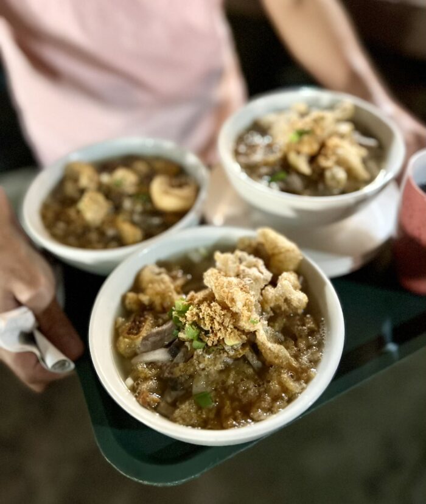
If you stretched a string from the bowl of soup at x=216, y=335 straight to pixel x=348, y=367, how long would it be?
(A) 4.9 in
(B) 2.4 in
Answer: A
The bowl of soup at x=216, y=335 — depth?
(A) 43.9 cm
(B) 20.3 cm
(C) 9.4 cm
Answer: A
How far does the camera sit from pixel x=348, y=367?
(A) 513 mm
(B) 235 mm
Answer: A
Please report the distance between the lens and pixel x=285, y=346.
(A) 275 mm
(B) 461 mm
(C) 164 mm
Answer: B
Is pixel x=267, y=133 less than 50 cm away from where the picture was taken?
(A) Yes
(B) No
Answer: B
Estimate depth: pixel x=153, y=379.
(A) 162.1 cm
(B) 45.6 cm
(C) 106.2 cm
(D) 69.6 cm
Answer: B
